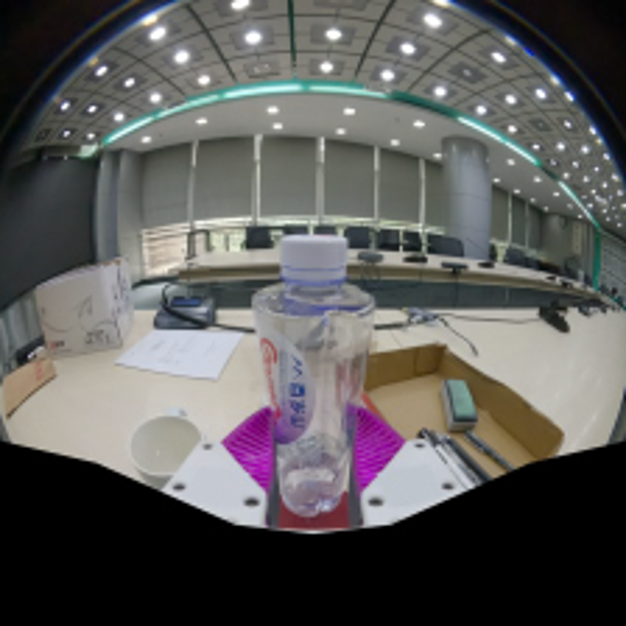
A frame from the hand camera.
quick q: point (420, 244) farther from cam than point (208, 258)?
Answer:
Yep.
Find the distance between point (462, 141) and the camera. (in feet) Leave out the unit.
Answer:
9.5
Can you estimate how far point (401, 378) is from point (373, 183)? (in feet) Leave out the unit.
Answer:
18.5
